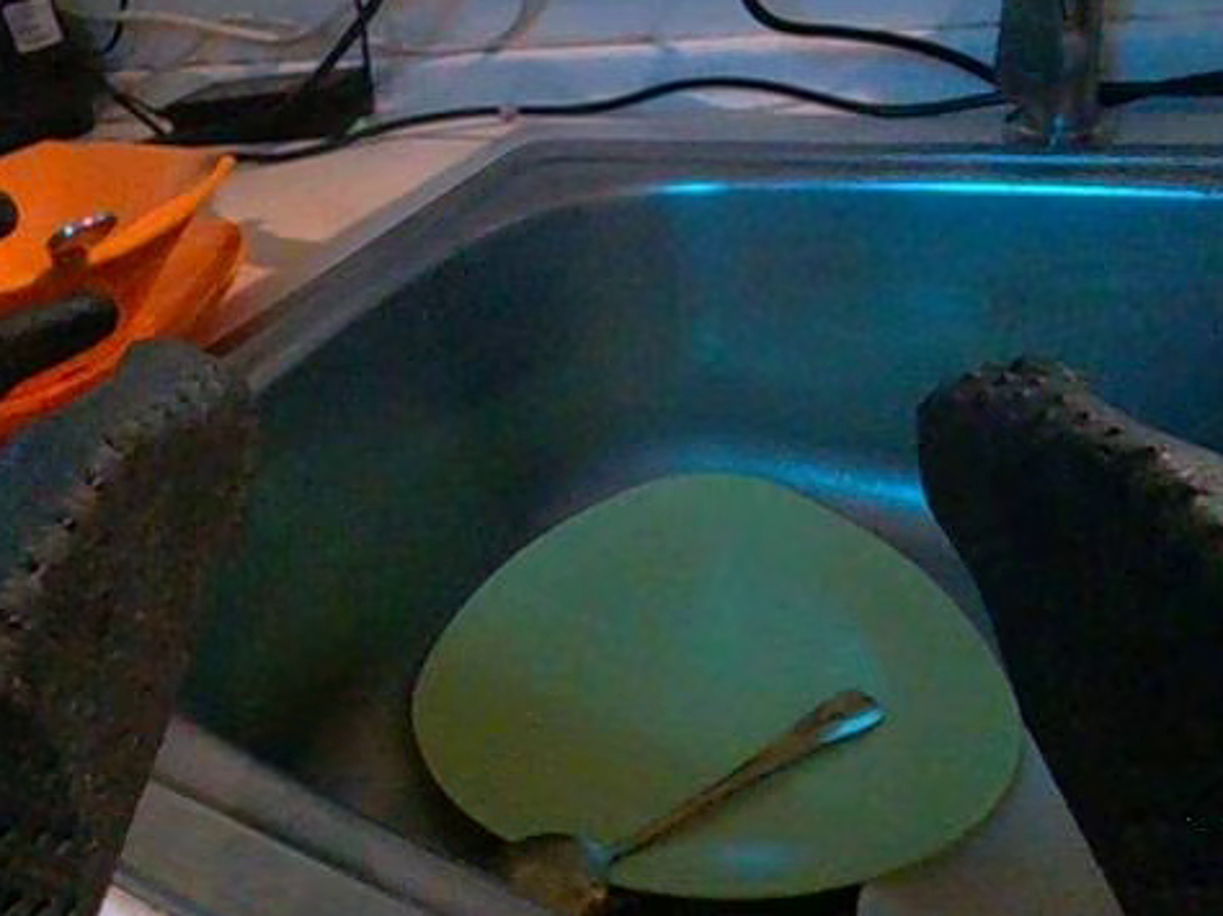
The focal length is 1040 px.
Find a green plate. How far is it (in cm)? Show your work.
Location: (672, 628)
Edges: (477, 593), (992, 806)
Span in the image = √((992 − 477)² + (806 − 593)²) = 557 px
Actual span ≈ 22.7 cm
Depth = focal length × actual span ÷ span in the image = 1040 × 22.7 ÷ 557 = 42.4 cm
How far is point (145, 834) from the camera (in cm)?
20.0
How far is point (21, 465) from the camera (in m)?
0.073
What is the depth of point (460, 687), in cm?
43.5
